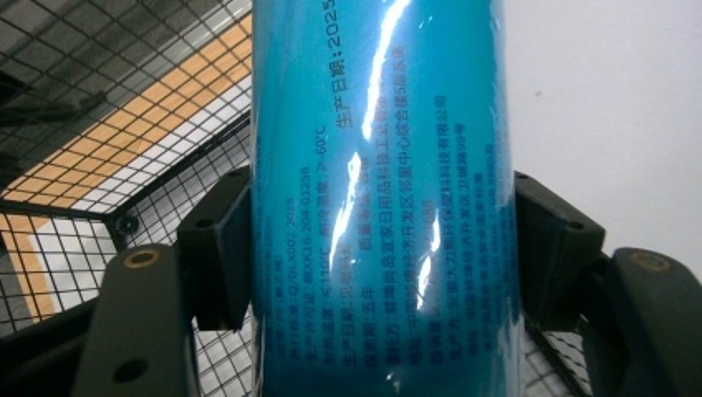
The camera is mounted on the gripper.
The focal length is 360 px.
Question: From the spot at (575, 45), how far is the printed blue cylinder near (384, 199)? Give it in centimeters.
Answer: 22.5 centimeters

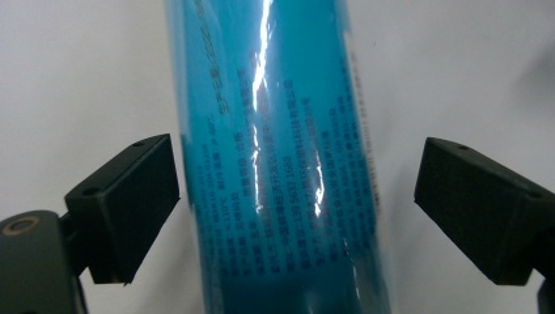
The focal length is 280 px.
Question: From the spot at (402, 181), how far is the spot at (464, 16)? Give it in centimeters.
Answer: 7.9 centimeters

